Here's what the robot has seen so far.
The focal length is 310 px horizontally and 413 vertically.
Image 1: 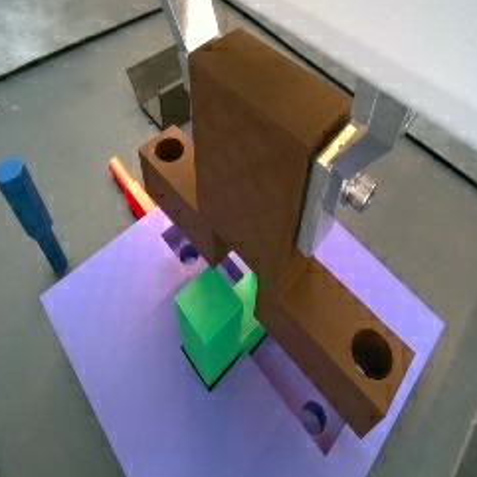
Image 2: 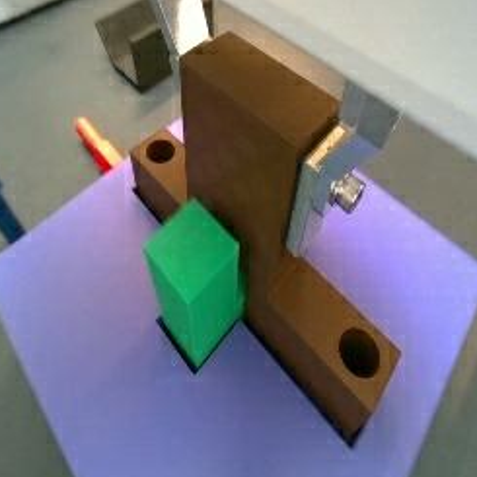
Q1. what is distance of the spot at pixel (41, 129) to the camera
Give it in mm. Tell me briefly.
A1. Roughly 324 mm from the viewpoint.

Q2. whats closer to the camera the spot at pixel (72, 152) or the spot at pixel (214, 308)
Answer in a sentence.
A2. The spot at pixel (214, 308) is nearer.

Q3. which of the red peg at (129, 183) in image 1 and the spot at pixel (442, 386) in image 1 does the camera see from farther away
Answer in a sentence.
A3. The red peg at (129, 183) in image 1 is further.

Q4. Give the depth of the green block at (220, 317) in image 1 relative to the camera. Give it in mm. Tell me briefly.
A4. Roughly 179 mm.

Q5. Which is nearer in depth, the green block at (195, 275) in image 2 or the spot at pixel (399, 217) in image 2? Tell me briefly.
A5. The green block at (195, 275) in image 2.

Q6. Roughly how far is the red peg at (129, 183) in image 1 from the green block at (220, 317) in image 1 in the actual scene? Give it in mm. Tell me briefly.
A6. Estimated: 218 mm.

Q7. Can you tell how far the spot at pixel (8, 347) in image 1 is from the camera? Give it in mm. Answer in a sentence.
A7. I'd estimate 272 mm.

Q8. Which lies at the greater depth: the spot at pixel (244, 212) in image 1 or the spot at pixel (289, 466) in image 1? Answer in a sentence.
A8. The spot at pixel (289, 466) in image 1 is further.

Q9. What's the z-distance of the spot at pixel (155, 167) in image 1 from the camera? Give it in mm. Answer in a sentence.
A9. The spot at pixel (155, 167) in image 1 sits about 203 mm away.

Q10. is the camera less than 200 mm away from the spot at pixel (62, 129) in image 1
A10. no

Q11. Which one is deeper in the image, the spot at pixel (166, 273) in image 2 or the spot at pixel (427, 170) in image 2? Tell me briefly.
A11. Farther: the spot at pixel (427, 170) in image 2

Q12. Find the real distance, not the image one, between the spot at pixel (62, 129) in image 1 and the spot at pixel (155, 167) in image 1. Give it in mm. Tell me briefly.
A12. Roughly 288 mm in a straight line.

